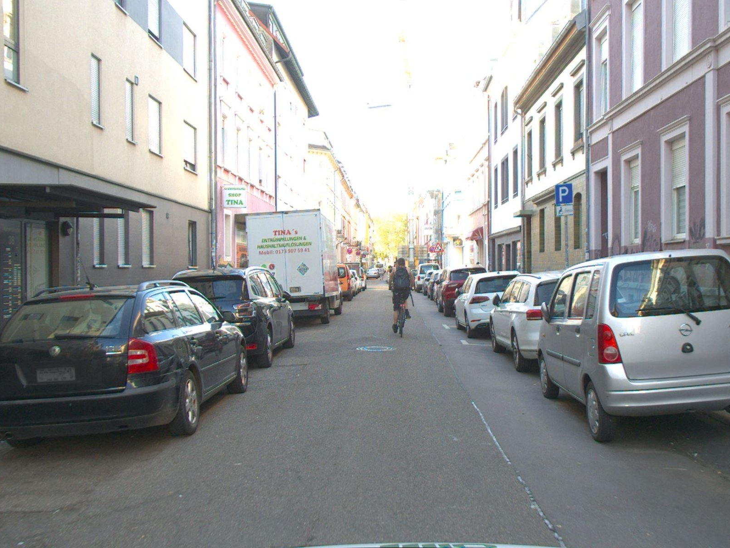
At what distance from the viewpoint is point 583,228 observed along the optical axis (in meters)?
21.7

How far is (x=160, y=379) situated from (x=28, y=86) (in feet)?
28.2

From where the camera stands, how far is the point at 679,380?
6.33 metres

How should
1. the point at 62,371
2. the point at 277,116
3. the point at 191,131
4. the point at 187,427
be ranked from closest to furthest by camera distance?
1. the point at 62,371
2. the point at 187,427
3. the point at 191,131
4. the point at 277,116

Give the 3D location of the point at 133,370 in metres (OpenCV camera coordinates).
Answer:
(-1.96, 0.78, 6.36)

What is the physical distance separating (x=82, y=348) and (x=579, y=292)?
482cm

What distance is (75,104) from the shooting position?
1483cm

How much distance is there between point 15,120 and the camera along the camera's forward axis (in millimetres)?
12496

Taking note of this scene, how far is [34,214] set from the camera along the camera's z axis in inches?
514

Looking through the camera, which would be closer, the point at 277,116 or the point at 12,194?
the point at 12,194

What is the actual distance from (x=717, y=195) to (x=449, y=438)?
841cm

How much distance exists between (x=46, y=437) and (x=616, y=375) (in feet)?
17.7

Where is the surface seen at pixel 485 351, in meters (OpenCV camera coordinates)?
(2.27, 1.39, 13.77)

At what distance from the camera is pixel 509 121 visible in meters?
34.9

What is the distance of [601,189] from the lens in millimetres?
20315

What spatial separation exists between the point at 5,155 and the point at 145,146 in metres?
6.92

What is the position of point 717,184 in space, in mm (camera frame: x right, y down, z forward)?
(6151, -1489, 12573)

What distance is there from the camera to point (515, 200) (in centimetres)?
3373

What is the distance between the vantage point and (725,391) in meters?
6.32

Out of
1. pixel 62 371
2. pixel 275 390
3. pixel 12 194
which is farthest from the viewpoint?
pixel 12 194

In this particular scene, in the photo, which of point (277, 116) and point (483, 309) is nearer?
point (483, 309)

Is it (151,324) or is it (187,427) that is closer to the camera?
(151,324)

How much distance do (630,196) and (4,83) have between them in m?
13.4
